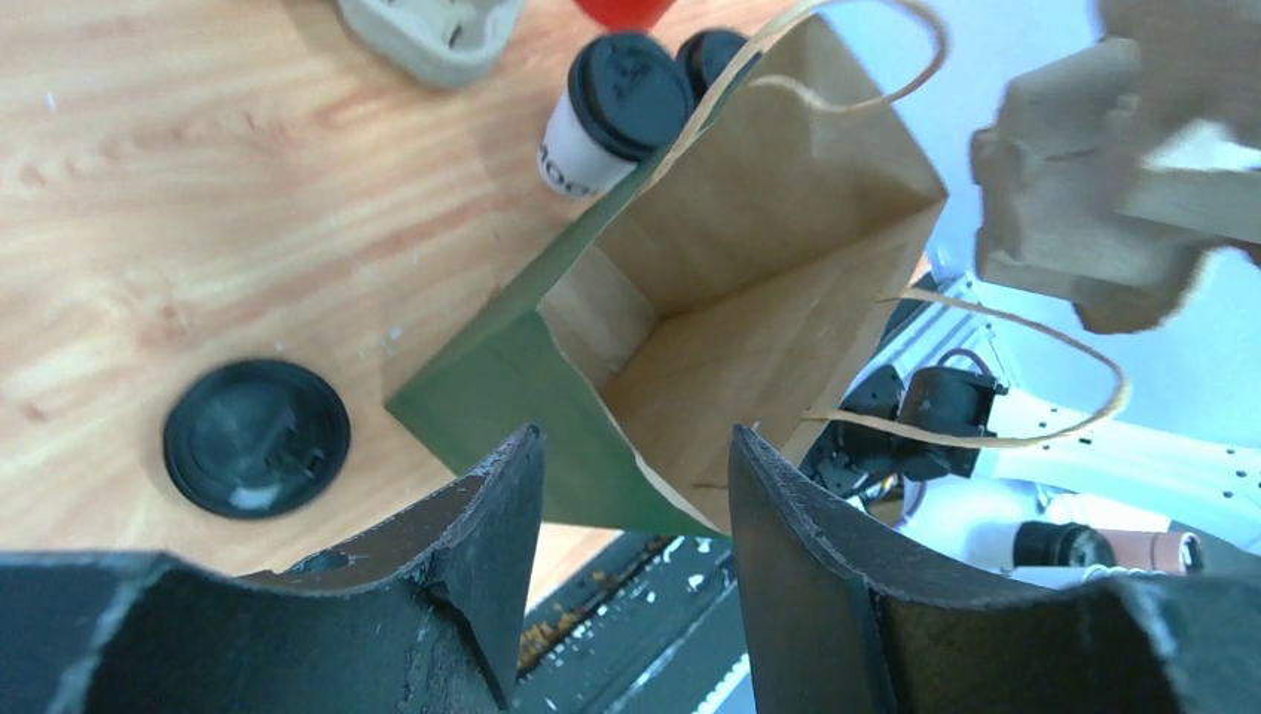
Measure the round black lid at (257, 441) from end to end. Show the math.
Real span ≈ 9.0 cm
Endpoints: (257, 360), (257, 518)
Span in pixels = 518 − 360 = 158 px
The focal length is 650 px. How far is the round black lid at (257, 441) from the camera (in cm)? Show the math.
Distance = focal length × real span ÷ span in pixels = 650 × 9.0 ÷ 158 = 37.0 cm
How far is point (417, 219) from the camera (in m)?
0.451
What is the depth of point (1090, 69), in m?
0.190
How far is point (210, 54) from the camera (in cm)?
39.8
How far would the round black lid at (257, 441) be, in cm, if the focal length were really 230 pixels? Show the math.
Distance = focal length × real span ÷ span in pixels = 230 × 9.0 ÷ 158 = 13.1 cm
